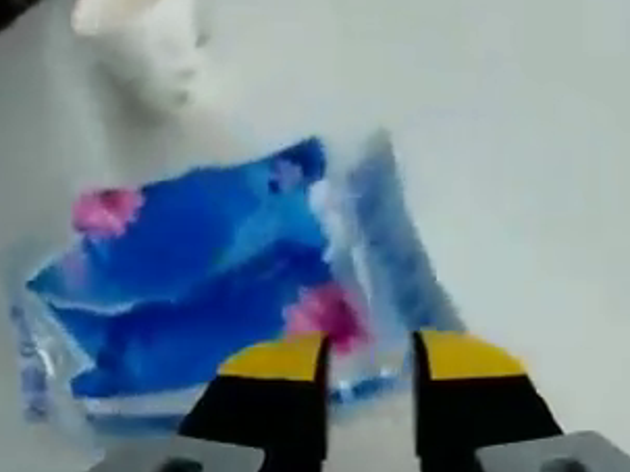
Is it more than 6 inches from the camera to the point at (156, 156)? True or false?
Answer: True.
Estimate the distance between the camera and the point at (543, 11). (Unit: inches)
Answer: 8.7
Which is nearer to the camera, would you say: the point at (427, 167) or the point at (244, 15)?
Answer: point at (427, 167)
Where along the depth axis is the point at (44, 221), counting from the camera, in inches?
Answer: 9.2
Would the point at (460, 217) be more than 6 inches from the camera in this shot? True or false?
Answer: True.
Please tell me the depth of the point at (533, 125) as seen from the camera. (Unit: inches)
Answer: 7.5
